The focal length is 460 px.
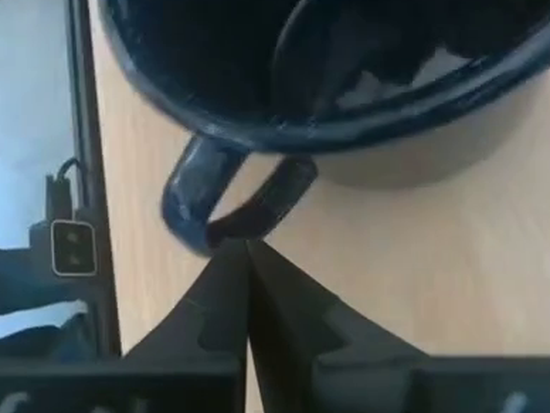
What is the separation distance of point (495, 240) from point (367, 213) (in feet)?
0.120

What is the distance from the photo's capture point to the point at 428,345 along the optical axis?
145 mm

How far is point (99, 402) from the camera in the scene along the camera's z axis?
34mm

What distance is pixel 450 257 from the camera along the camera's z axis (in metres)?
0.145

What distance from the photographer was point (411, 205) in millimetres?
151

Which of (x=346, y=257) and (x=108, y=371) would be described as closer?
(x=108, y=371)

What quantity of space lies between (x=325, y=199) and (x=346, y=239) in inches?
0.62

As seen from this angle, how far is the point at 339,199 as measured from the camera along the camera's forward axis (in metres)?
0.162

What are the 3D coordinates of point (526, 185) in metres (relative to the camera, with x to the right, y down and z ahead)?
(0.069, -0.006, 0.139)

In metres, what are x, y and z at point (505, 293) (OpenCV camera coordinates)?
(0.063, 0.024, 0.139)

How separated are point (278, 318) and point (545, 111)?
10.8 centimetres

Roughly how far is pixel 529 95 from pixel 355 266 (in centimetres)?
7.1

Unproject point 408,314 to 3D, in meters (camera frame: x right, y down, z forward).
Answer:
(0.040, 0.032, 0.148)

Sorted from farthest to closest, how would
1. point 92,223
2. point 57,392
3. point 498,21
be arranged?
point 92,223, point 498,21, point 57,392

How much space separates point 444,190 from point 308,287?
0.275 feet

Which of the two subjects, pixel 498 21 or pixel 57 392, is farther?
pixel 498 21

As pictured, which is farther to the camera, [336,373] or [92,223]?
[92,223]

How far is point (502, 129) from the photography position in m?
0.143

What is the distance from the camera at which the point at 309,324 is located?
0.226 ft

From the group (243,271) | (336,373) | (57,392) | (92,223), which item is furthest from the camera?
(92,223)

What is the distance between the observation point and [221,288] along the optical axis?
0.256 ft

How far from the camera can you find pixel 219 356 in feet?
0.192
